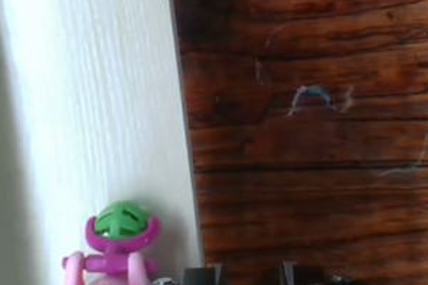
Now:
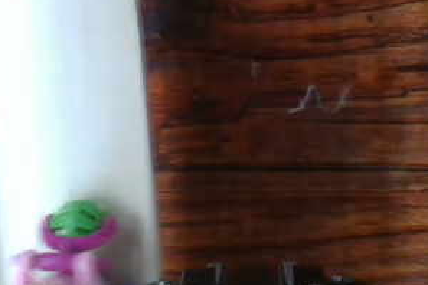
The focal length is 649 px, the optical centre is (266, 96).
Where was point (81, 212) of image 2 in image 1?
[124, 213]
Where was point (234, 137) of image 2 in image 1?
[257, 138]
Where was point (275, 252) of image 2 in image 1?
[302, 252]
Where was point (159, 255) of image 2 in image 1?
[201, 256]
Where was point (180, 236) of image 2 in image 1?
[208, 238]
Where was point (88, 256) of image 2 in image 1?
[136, 257]
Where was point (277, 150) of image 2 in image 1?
[300, 150]
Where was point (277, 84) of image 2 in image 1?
[299, 84]
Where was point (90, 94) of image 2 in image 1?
[127, 96]
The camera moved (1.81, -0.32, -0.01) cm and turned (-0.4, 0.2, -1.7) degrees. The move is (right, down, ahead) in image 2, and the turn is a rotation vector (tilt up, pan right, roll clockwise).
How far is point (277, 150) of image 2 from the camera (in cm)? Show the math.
Match in image 1: (300, 150)
Lens distortion: small
Corrected for the turn = (300, 150) rotated by (0.4, -0.2, 1.7) degrees = (296, 146)
Disparity in x = 296 - 277 = 19 px
Pixels from centre = 296 - 266 = 30 px
Depth = (focal length × move right - pixels from centre × move ahead) / disparity = (649 × 1.81 - 30 × (-0.01)) / 19 = (1174.69 - (-0.3)) / 19 = 1174.99 / 19 = 61.8 cm
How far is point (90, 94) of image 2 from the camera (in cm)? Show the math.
Match in image 1: (127, 96)
Lens distortion: small
Corrected for the turn = (127, 96) rotated by (0.4, -0.2, 1.7) degrees = (125, 87)
Disparity in x = 125 - 90 = 35 px
Pixels from centre = 125 - 266 = -141 px
Depth = (focal length × move right - pixels from centre × move ahead) / disparity = (649 × 1.81 - (-141) × (-0.01)) / 35 = (1174.69 - 1.41) / 35 = 1173.28 / 35 = 33.5 cm
